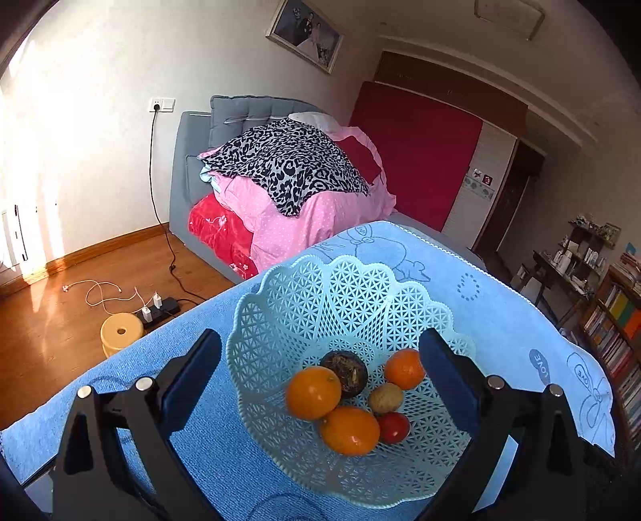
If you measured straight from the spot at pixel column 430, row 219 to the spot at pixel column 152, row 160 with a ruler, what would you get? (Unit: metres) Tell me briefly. Straight line: 3.23 m.
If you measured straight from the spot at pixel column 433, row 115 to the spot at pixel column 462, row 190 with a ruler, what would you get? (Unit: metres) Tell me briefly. Straight line: 1.15 m.
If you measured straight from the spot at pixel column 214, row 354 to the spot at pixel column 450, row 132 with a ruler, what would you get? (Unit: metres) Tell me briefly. Straight line: 3.62 m.
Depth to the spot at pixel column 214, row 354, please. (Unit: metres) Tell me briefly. 0.10 m, roughly.
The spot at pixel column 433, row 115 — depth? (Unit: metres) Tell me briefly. Around 2.68 m.
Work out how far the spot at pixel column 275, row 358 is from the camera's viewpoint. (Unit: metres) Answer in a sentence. It's about 0.18 m away.
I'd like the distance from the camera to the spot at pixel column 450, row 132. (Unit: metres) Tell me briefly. 2.65 m or so.
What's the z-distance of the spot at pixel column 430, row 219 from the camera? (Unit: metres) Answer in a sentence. It's about 3.11 m away.
